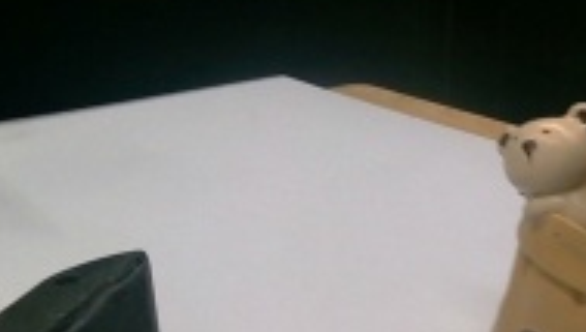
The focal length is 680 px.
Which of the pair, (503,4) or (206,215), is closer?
(206,215)

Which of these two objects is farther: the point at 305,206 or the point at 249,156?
the point at 249,156

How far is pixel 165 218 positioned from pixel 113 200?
0.048 metres

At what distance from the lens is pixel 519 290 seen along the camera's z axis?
20.8 cm

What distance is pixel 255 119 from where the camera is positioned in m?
0.584

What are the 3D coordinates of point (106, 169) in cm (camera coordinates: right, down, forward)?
(-12.1, 0.4, 48.3)

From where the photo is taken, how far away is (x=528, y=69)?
1575mm

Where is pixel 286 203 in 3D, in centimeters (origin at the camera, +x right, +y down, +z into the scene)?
(-0.2, 2.3, 40.8)

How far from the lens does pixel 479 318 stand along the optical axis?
27.6cm

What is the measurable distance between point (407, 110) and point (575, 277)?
0.499 metres

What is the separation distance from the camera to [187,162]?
48.5 centimetres

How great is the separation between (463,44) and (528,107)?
0.737 feet

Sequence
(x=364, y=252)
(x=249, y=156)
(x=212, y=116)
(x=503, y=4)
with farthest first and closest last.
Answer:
1. (x=503, y=4)
2. (x=212, y=116)
3. (x=249, y=156)
4. (x=364, y=252)

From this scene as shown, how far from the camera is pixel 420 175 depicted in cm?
44.1

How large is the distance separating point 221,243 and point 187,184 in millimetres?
93

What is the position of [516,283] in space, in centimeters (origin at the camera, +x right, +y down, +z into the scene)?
(7.3, 3.8, 21.0)

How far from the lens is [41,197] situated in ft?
1.440

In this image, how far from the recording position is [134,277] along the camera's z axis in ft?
0.275

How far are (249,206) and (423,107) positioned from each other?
1.061 ft

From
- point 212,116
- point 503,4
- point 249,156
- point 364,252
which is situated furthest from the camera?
point 503,4

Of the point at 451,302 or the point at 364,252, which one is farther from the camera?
the point at 364,252

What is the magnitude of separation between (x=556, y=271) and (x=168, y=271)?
20.2 cm

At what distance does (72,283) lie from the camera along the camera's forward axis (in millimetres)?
82
